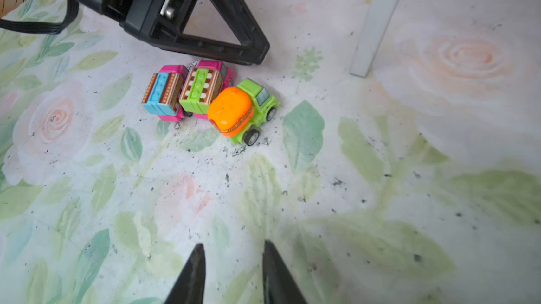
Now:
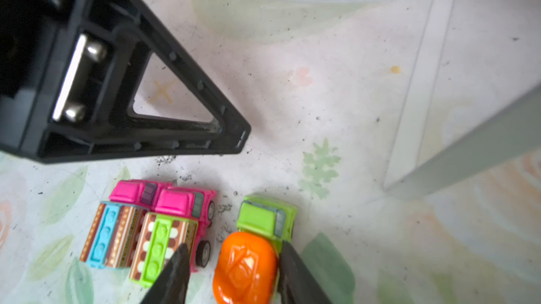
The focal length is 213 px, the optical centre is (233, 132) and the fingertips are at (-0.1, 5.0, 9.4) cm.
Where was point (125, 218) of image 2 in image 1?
[172, 79]
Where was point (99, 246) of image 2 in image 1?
[155, 94]
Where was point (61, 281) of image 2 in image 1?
[117, 141]
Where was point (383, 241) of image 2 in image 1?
[346, 101]
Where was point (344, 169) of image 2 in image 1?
[324, 64]
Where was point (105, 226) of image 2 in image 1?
[159, 83]
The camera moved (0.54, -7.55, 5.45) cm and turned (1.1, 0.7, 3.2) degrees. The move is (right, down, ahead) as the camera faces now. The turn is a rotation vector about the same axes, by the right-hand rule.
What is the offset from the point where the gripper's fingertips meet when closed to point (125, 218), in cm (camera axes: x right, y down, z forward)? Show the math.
Same point in image 1: (172, 79)
Lens distortion: small, but non-square pixels can throw off triangulation
Estimated depth ~ 11.2 cm
Right of the camera ~ -5.7 cm
Down from the camera ~ 4.2 cm
Offset = (right, down, depth) - fingertips = (-5.7, 4.2, 11.2) - (-0.1, 5.0, 9.4) = (-5.6, -0.8, 1.8) cm
Would the fingertips close on that exact spot? no
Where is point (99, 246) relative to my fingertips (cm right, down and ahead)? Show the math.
Same point in image 1: (155, 94)
Lens distortion: small
With the camera's turn undone = (155, 94) rotated by (-1.1, -0.7, -3.2) degrees = (150, 103)
Shift in y = 103 - 246 = -143 px
Pixels from centre = 103 - 132 = -29 px
Depth = (focal length * move down - pixels from centre * move ahead) / shift = (213 * (-7.55) - (-29) * 5.45) / (-143) = (-1608.15 - (-158.05)) / (-143) = -1450.1 / (-143) = 10.1 cm
Right of the camera ~ -6.4 cm
Down from the camera ~ 5.0 cm
Offset = (right, down, depth) - fingertips = (-6.4, 5.0, 10.1) - (-0.1, 5.0, 9.4) = (-6.3, 0.0, 0.7) cm
Would the fingertips close on that exact spot? no
